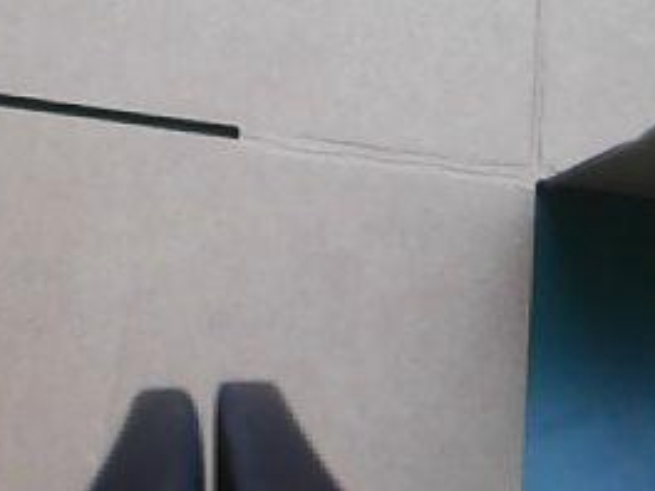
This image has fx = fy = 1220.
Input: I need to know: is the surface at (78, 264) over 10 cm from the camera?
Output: Yes
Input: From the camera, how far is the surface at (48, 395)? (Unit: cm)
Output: The surface at (48, 395) is at a depth of 22.0 cm.
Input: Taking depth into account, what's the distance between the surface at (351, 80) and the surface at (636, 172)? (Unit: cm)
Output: Measured point to point, the surface at (351, 80) and the surface at (636, 172) are 5.7 cm apart.
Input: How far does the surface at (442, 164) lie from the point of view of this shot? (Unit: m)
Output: Seen from the camera, the surface at (442, 164) lies at a depth of 0.245 m.
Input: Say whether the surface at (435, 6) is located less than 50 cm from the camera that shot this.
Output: Yes
